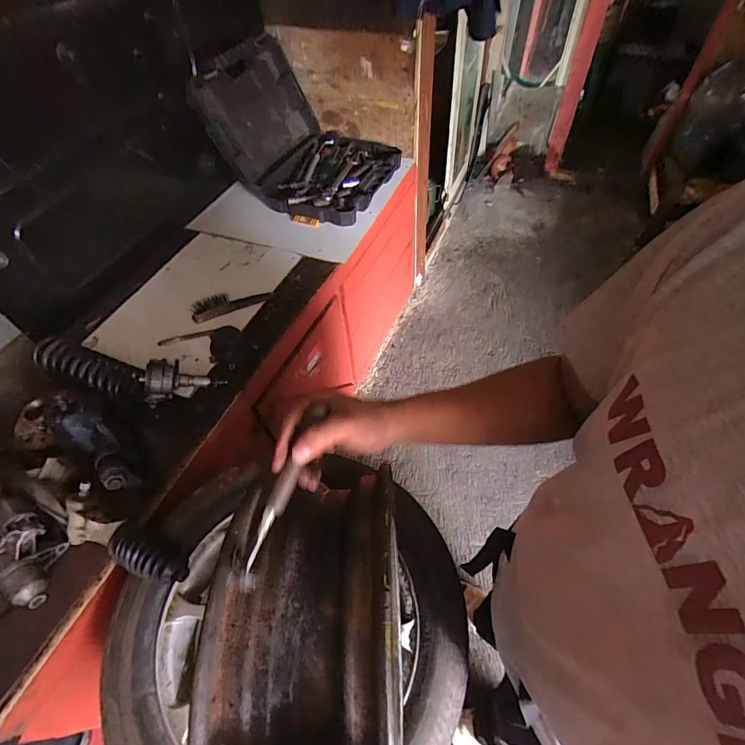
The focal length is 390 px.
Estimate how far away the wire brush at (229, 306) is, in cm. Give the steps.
Opposite edges: (191, 319), (272, 292)
Real size across the view ≈ 22.1 cm
Apparent size = √((272 − 191)² + (319 − 292)²) = 85 px
Depth = focal length × real size ÷ apparent size = 390 × 22.1 ÷ 85 = 101.4 cm
